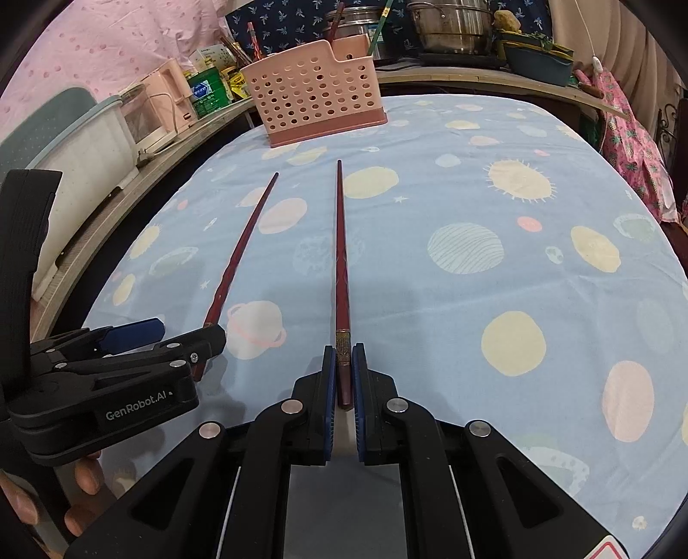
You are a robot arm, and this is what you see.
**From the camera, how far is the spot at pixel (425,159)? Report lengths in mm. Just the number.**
231

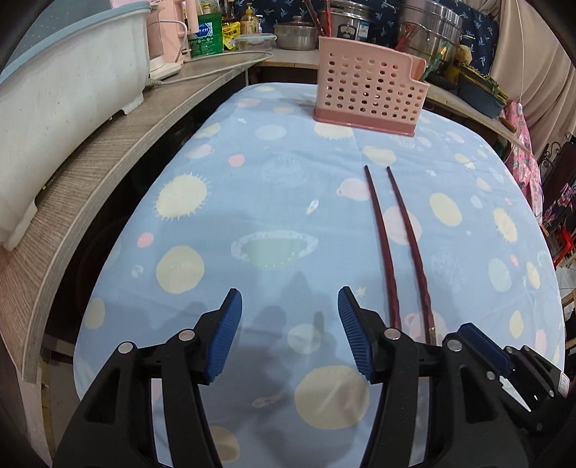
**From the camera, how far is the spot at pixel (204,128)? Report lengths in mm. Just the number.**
314

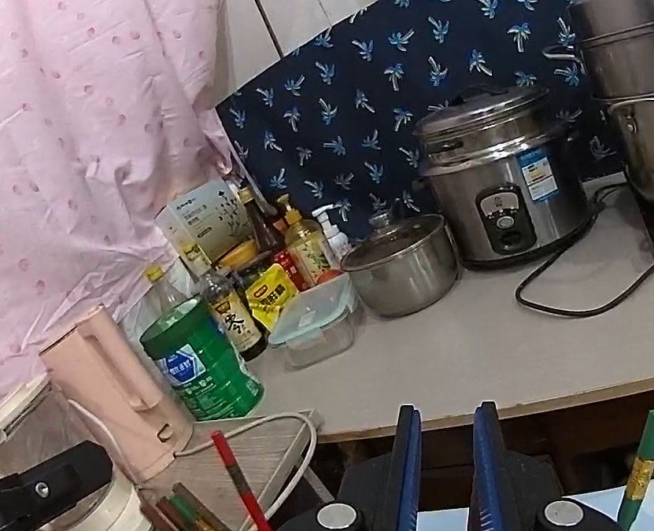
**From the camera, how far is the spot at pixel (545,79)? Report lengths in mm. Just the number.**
817

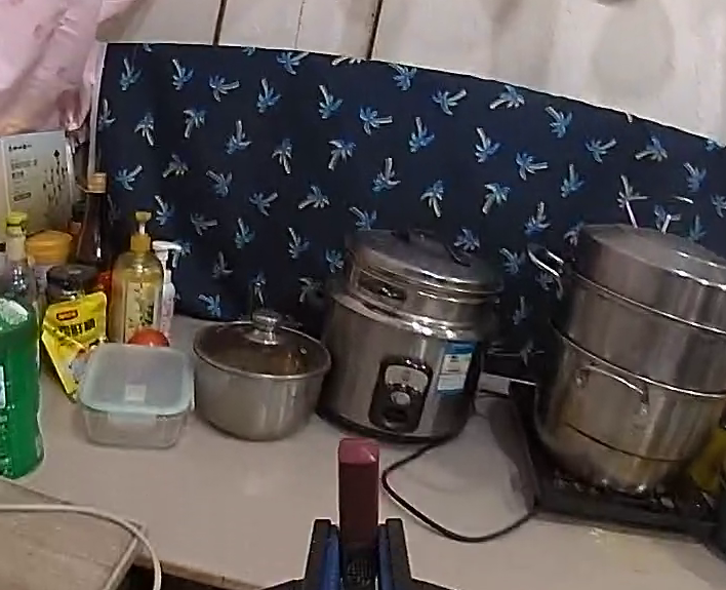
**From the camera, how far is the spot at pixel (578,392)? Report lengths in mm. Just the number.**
773

